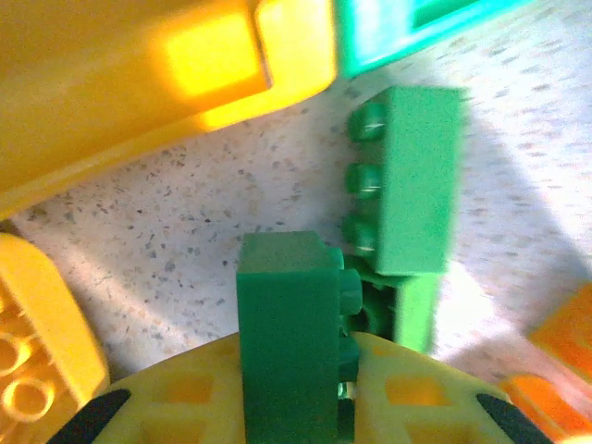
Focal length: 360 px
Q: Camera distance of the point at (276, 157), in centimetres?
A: 11.9
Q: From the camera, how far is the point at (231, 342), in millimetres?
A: 83
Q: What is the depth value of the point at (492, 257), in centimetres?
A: 12.9
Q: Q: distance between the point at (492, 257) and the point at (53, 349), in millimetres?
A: 145
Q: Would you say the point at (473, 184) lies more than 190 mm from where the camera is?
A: No.
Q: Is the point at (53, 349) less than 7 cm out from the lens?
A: No.
